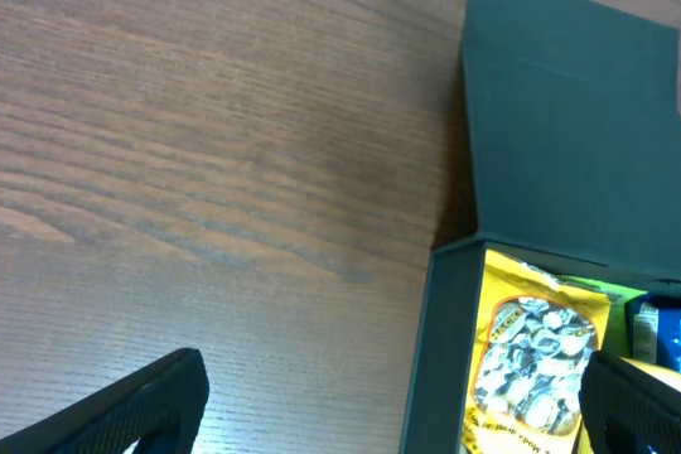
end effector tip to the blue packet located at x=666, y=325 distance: 26cm
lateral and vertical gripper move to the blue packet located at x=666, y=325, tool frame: right: 19cm; down: 11cm
